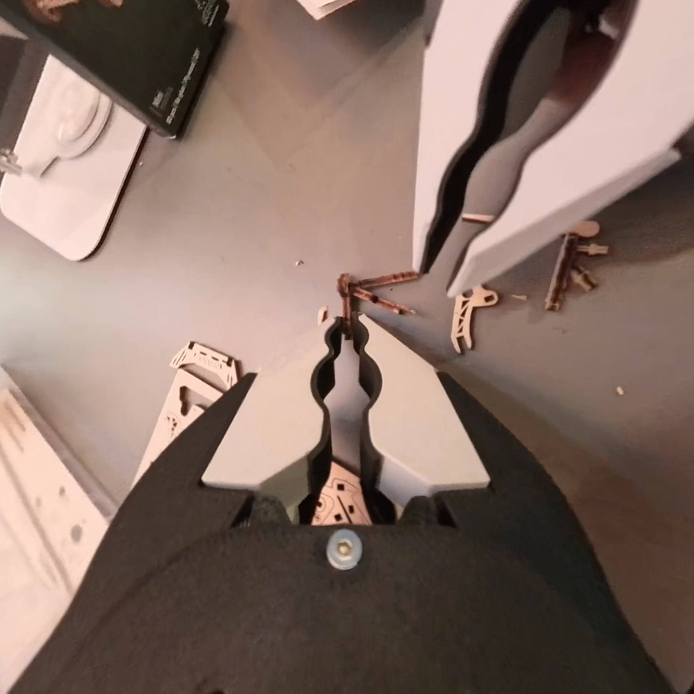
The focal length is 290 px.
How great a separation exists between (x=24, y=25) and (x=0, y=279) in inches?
9.11

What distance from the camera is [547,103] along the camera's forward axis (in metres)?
0.131

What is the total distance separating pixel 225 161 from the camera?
19.3 cm

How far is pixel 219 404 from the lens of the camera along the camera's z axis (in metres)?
0.083

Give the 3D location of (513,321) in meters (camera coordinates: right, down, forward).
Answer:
(0.074, -0.011, 0.129)

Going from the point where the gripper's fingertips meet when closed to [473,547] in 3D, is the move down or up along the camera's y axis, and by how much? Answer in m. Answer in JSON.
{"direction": "down", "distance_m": 0.049}

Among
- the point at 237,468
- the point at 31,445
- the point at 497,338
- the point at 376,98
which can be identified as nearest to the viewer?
the point at 237,468

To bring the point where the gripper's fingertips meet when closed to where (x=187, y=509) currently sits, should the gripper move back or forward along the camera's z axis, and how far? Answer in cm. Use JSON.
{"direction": "back", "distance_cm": 9.3}

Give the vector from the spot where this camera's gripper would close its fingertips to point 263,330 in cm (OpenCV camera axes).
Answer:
(-5.0, 0.6, 2.1)

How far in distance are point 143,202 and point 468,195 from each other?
0.742 ft

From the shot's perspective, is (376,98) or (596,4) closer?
(596,4)

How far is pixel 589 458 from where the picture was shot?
11.6cm

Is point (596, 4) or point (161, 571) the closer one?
point (161, 571)

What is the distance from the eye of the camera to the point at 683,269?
0.111 meters

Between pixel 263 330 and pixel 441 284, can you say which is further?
pixel 263 330

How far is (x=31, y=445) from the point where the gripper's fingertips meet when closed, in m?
0.265

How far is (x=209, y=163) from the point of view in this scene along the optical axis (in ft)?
0.649

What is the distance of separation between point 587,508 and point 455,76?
15.6 centimetres

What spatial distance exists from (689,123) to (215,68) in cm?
26.2

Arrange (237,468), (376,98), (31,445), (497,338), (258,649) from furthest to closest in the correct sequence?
1. (31,445)
2. (376,98)
3. (497,338)
4. (237,468)
5. (258,649)

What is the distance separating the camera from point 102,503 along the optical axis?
7.92 inches

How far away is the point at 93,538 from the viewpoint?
0.193m

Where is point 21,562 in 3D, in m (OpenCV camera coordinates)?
(-0.234, 0.155, 0.210)

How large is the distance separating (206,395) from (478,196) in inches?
7.26

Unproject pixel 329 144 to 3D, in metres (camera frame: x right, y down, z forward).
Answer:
(-0.010, -0.117, 0.168)

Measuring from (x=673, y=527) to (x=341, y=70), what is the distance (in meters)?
0.264

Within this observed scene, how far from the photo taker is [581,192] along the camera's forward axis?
0.069m
